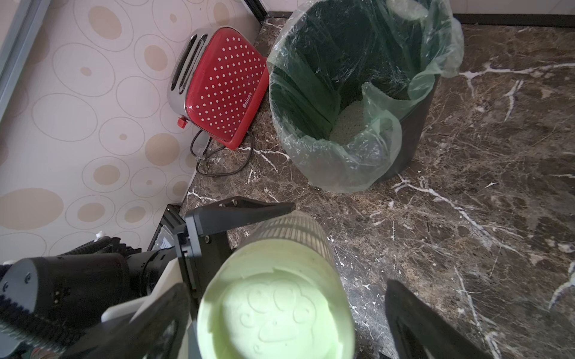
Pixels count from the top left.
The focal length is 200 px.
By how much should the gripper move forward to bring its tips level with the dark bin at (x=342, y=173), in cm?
Approximately 13.0 cm.
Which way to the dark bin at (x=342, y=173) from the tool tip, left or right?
Right, no doubt.
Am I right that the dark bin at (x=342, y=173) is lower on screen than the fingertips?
No.
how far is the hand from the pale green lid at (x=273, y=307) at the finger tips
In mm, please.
9 mm, roughly.
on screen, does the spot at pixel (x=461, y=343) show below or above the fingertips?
The spot at pixel (x=461, y=343) appears below the fingertips in the picture.
